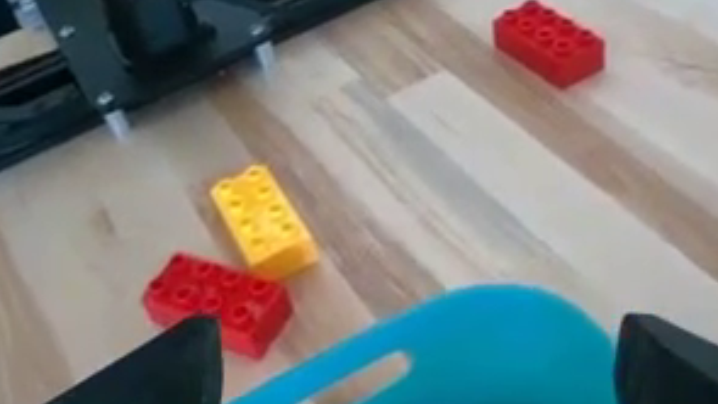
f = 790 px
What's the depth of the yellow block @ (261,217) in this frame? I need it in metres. 0.390 metres
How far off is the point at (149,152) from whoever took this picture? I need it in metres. 0.480 metres
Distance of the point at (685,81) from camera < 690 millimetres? yes
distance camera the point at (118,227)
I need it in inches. 17.1 inches
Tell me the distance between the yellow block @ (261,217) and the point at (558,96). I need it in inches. 7.3 inches
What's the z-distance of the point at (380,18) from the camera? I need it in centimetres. 54.1 centimetres
